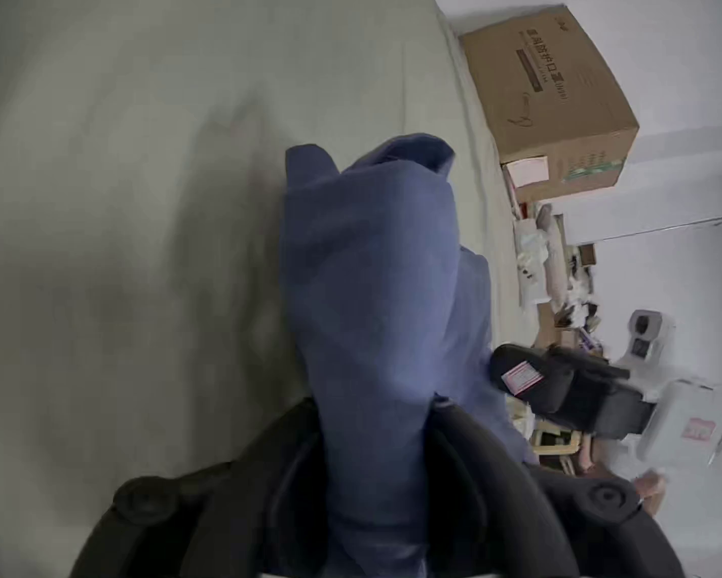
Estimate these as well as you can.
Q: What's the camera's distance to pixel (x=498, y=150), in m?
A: 0.762 m
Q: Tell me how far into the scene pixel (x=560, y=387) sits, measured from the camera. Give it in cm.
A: 14.6 cm
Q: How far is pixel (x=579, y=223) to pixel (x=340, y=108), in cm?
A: 281.4 cm
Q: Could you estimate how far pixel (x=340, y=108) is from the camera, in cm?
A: 15.4 cm
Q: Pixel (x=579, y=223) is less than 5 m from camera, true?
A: yes
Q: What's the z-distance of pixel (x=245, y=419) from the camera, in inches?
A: 3.7 in
